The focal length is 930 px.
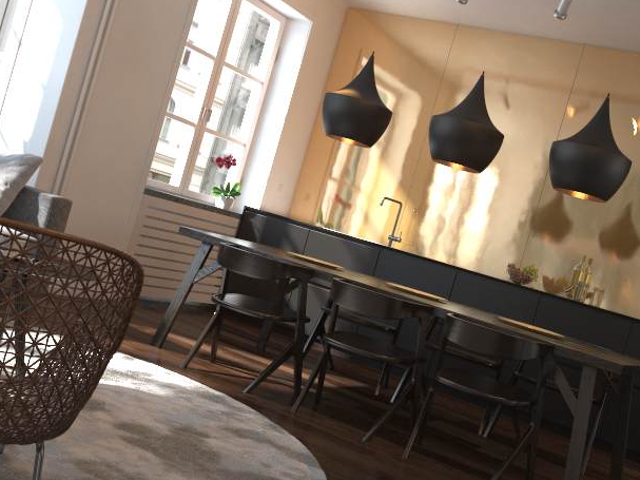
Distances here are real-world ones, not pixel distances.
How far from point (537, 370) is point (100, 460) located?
3956 millimetres

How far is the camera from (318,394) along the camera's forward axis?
4798 millimetres

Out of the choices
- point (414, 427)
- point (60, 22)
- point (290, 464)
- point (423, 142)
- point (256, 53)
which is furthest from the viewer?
point (256, 53)

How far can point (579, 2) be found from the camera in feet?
20.1

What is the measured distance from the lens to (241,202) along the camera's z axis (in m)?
7.81

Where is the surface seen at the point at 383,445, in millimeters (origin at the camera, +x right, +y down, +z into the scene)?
(292, 947, 4274)

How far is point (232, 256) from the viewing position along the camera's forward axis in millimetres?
4670

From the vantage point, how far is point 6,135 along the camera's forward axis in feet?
19.2

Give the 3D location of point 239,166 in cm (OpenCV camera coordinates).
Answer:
(-66, -61, 777)

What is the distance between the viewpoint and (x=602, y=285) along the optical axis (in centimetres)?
676

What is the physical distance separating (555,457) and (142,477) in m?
3.10

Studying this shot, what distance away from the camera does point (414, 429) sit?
425cm

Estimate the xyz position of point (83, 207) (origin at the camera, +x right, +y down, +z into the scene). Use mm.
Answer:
(-1517, -209, 6055)

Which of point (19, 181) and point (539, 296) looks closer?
point (19, 181)

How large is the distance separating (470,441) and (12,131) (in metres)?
3.33

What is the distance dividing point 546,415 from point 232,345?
6.99 ft

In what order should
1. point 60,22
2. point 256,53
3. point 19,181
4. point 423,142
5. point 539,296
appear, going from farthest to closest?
point 256,53 → point 423,142 → point 539,296 → point 60,22 → point 19,181

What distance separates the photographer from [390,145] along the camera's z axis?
7.74m

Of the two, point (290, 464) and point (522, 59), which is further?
point (522, 59)

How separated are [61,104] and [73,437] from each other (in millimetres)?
3112

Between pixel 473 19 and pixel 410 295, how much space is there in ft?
11.0

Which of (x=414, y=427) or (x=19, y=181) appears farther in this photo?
(x=19, y=181)

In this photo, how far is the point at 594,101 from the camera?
6971mm
